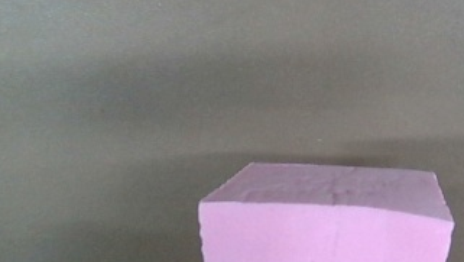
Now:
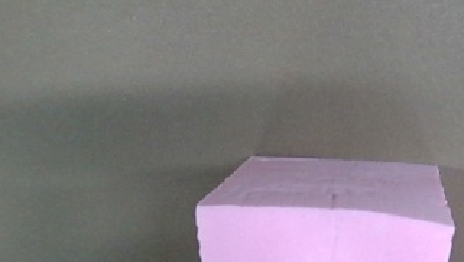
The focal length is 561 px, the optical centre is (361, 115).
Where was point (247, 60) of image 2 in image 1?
[130, 146]
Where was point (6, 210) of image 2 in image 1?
out of view
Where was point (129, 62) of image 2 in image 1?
[40, 146]
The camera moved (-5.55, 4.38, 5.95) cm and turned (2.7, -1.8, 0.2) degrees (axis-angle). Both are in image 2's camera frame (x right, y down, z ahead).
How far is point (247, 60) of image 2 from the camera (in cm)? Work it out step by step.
Same point in image 1: (130, 146)
Lens distortion: small
Without the rotation = (130, 146) rotated by (-2.7, 1.8, -0.2) degrees = (150, 173)
Parallax in y = 173 − 60 = 113 px
Pixels from centre = 173 − 115 = 58 px
Depth = (focal length × move down − pixels from centre × move ahead) / parallax = (561 × 4.38 − 58 × 5.95) / 113 = (2457.18 − 345.1) / 113 = 2112.08 / 113 = 18.7 cm
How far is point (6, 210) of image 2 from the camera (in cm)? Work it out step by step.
Same point in image 1: out of view, so can't triangulate
Depth ≈ 20.2 cm
